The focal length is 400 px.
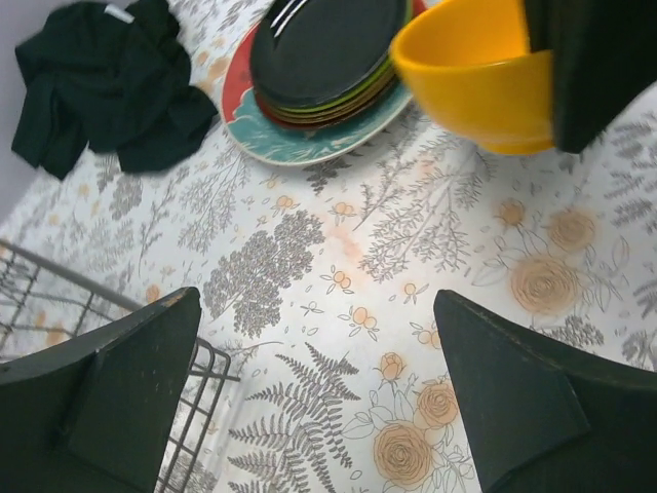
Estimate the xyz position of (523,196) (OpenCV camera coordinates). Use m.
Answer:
(0.145, -0.038, 0.286)

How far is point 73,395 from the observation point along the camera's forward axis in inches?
2.97

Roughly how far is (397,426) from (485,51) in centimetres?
23.9

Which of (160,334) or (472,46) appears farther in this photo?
(472,46)

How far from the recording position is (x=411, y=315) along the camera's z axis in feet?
0.96

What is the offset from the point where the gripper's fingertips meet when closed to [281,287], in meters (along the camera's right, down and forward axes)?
(-0.032, 0.013, 0.195)

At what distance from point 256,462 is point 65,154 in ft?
1.51

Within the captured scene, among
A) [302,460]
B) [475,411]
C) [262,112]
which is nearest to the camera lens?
[475,411]

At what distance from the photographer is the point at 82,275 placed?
45.6 centimetres

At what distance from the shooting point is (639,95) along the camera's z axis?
0.14 m

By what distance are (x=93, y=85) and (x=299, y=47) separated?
26.3 centimetres

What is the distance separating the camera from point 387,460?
0.27 meters

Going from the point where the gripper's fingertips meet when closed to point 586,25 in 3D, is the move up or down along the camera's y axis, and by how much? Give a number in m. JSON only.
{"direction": "up", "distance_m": 0.080}

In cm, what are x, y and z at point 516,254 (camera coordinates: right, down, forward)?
(13.5, 0.3, 27.6)

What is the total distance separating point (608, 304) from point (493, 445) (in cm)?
19.8

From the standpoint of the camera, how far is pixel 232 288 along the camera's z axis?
1.198ft

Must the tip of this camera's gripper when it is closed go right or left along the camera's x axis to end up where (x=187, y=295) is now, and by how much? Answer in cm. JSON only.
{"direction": "left", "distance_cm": 4.4}

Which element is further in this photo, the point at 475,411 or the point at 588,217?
the point at 588,217

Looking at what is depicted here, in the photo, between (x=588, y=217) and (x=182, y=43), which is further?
(x=182, y=43)

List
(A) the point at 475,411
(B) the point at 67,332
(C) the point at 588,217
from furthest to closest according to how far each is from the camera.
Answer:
1. (B) the point at 67,332
2. (C) the point at 588,217
3. (A) the point at 475,411

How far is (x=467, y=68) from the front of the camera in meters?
0.15

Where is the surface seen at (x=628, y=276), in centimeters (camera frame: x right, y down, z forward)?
(19.1, 1.6, 24.6)

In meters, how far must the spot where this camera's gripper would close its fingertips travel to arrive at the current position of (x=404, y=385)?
0.16

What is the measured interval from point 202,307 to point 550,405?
334mm

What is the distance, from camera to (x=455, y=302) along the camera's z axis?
0.13m

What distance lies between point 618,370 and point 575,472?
0.071 feet

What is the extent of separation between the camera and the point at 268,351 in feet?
1.08
